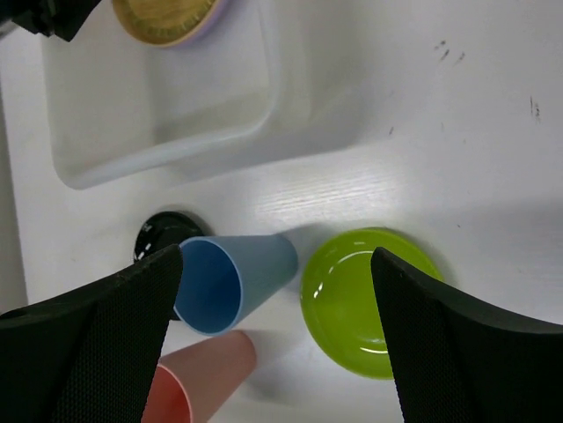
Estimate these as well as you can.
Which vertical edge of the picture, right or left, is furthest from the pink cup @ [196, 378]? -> right
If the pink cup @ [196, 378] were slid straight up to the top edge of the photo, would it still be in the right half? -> no
